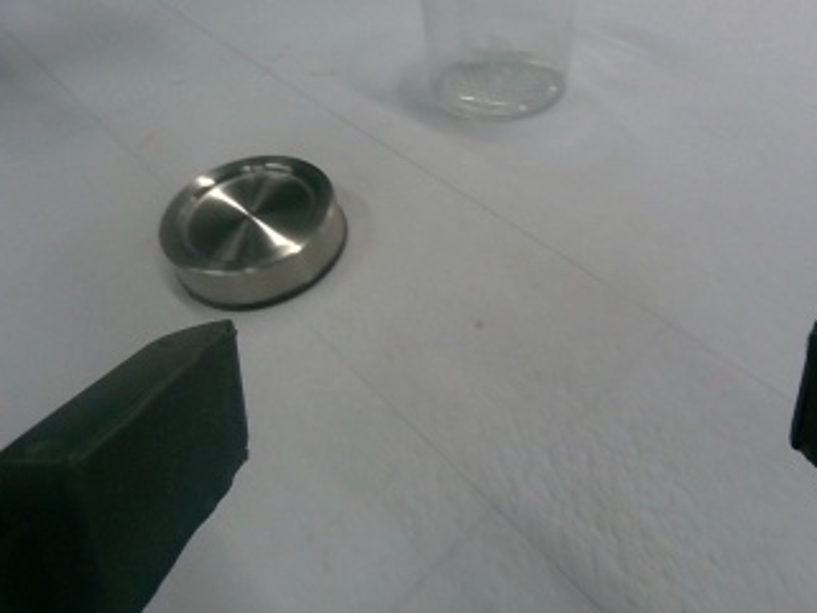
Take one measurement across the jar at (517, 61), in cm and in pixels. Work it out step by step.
Physical size ≈ 7.5 cm
Endpoints: (427, 61), (568, 61)
Size in the image = 568 - 427 = 141 px
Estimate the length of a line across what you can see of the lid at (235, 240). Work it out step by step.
Physical size ≈ 6.7 cm
Endpoints: (178, 269), (333, 192)
Size in the image = √((333 - 178)² + (269 - 192)²) = 173 px
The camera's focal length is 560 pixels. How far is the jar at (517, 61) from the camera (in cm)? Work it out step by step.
Distance from the camera = focal length × physical size / size in the image = 560 × 7.5 / 141 = 29.8 cm
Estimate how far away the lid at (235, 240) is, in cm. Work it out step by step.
Distance from the camera = focal length × physical size / size in the image = 560 × 6.7 / 173 = 21.7 cm
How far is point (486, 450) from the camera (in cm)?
17.9
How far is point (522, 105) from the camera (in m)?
0.293
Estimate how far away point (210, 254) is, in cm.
21.4
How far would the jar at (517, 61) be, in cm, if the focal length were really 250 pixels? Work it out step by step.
Distance from the camera = focal length × physical size / size in the image = 250 × 7.5 / 141 = 13.3 cm
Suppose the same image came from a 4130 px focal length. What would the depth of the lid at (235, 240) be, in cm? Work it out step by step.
Distance from the camera = focal length × physical size / size in the image = 4130 × 6.7 / 173 = 159.9 cm
